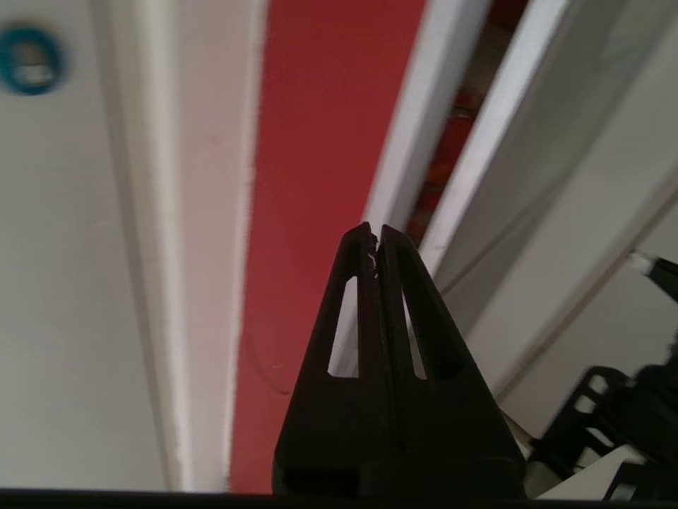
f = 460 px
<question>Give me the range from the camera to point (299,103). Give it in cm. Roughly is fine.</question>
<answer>43 cm.</answer>
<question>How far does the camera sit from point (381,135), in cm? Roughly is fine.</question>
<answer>37 cm.</answer>
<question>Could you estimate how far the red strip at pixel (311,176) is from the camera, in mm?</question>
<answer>452 mm.</answer>
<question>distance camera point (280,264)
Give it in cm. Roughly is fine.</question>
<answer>55 cm.</answer>
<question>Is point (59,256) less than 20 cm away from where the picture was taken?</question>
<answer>No.</answer>
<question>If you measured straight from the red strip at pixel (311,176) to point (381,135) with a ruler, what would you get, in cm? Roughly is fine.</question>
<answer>10 cm.</answer>
